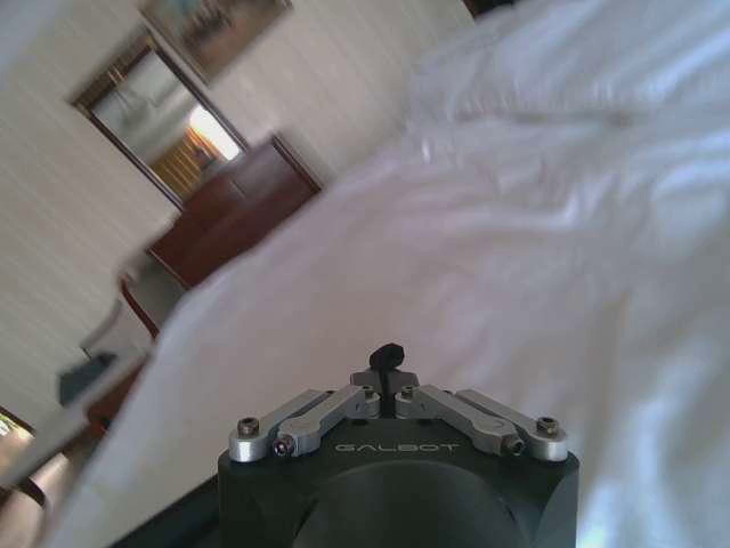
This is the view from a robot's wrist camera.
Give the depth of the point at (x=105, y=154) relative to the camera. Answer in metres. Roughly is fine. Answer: 3.09 m or so.
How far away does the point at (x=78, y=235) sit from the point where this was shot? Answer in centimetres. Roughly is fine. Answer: Close to 326 cm.
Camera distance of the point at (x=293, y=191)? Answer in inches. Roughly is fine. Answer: About 114 in from the camera.
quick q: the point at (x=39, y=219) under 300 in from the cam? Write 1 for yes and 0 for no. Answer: 1
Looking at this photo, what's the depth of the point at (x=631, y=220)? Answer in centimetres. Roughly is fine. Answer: Depth: 38 cm.
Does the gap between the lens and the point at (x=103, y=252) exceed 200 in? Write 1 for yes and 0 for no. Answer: 0
